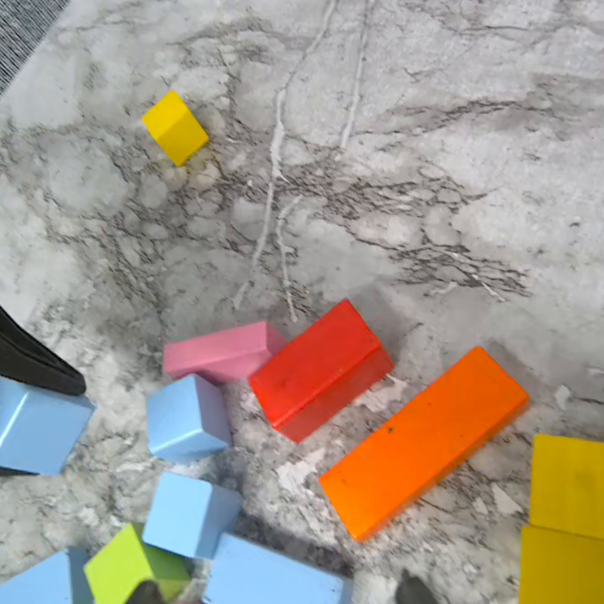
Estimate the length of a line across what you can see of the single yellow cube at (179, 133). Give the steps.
Real size ~ 4.4 cm
Edges: (155, 104), (196, 153)
Size in pixels = sqrt((196 - 155)**2 + (153 - 104)**2) = 64 px
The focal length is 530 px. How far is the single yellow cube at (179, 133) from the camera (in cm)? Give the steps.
Depth = focal length * real size / size in pixels = 530 * 4.4 / 64 = 36.4 cm
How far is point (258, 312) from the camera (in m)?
0.306
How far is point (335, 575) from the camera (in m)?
0.217
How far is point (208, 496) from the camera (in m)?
0.237
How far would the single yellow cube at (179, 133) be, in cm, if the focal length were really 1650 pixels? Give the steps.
Depth = focal length * real size / size in pixels = 1650 * 4.4 / 64 = 113.4 cm
